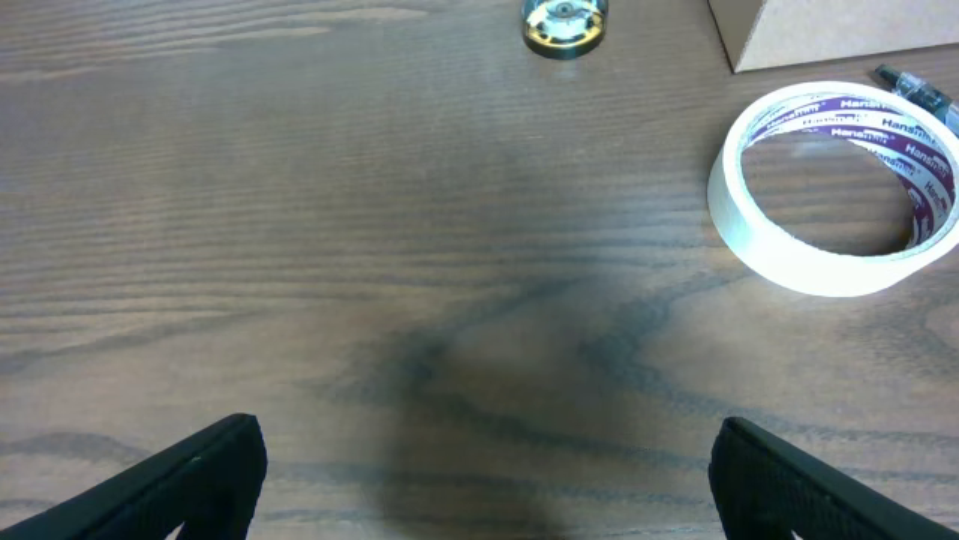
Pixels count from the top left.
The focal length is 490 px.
<question>Pulling the white tape roll toward the side edge of the photo it's farthest from: right or left?</question>
<answer>Left.</answer>
<question>Which way, right or left, should the white tape roll be pushed, as seen from the camera, to bring it to the middle of the picture?</question>
<answer>Left.</answer>
